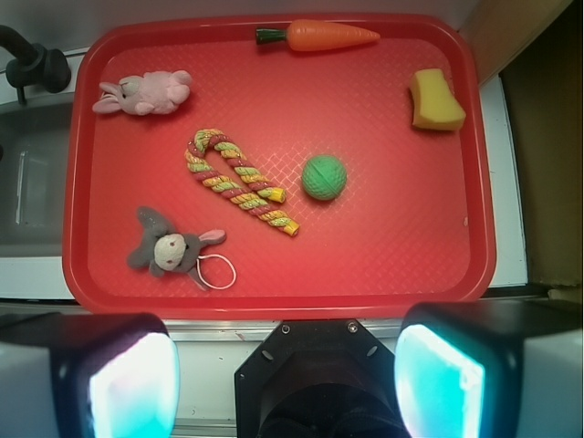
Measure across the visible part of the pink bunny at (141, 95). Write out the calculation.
Physical size ≈ 3.8 cm
Edges: (141, 76), (142, 115)
Apparent size = sqrt((142 - 141)^2 + (115 - 76)^2) = 39 px
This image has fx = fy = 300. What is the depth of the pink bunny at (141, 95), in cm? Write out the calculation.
Depth = focal length * physical size / apparent size = 300 * 3.8 / 39 = 29.2 cm
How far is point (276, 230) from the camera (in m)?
0.292
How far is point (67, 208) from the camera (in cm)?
28.6
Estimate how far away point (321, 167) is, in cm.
26.3
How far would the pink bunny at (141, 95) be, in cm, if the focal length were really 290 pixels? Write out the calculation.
Depth = focal length * physical size / apparent size = 290 * 3.8 / 39 = 28.3 cm
